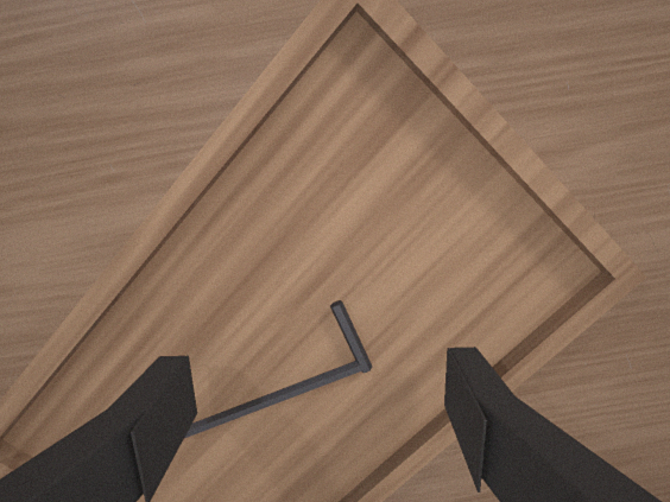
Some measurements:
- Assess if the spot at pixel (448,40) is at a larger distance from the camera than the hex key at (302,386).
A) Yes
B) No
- B) No
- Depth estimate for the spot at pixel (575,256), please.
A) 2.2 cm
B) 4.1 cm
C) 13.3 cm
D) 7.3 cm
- C) 13.3 cm
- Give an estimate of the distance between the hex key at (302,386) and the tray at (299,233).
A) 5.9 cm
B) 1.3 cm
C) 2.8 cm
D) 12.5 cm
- A) 5.9 cm
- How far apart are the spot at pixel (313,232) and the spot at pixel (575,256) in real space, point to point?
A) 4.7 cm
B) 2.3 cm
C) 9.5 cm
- C) 9.5 cm
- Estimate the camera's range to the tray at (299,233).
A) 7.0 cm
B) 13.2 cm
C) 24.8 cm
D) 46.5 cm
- B) 13.2 cm
